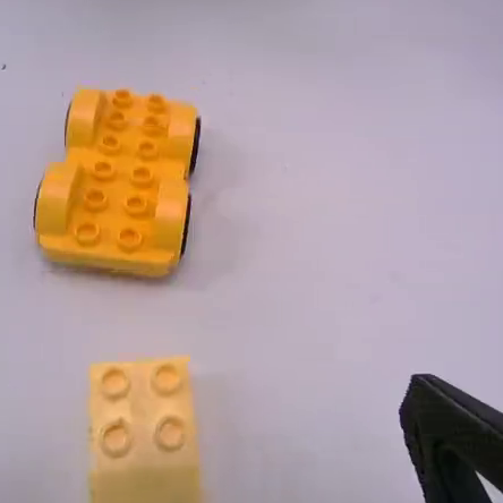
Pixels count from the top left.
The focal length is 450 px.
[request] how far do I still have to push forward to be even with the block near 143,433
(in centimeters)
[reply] 2.3
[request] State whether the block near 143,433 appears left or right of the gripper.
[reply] left
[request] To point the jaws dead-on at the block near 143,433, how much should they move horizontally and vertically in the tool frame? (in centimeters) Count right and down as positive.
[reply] (-1.5, 3.6)
